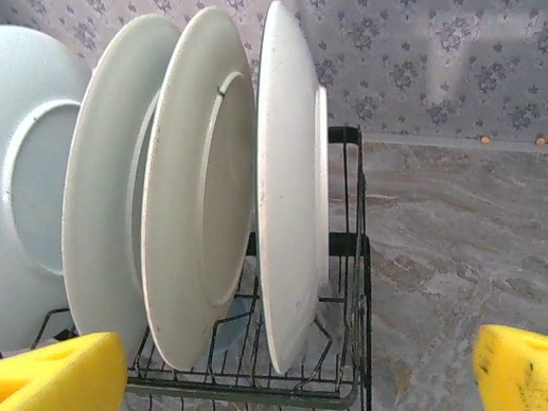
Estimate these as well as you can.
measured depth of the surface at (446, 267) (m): 0.501
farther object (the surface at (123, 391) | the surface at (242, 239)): surface at (242, 239)
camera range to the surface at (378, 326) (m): 0.475
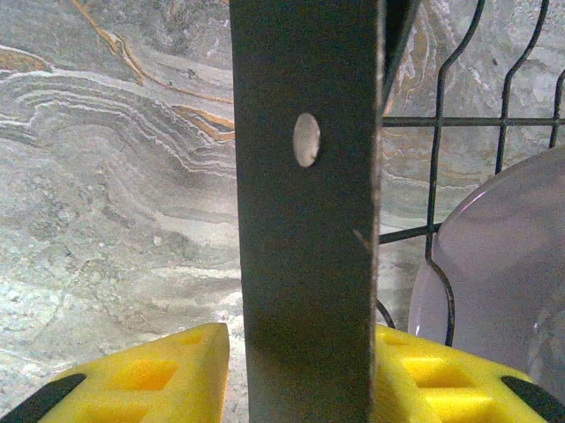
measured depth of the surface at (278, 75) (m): 0.060
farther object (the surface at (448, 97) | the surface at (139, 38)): surface at (448, 97)
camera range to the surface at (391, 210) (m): 0.143
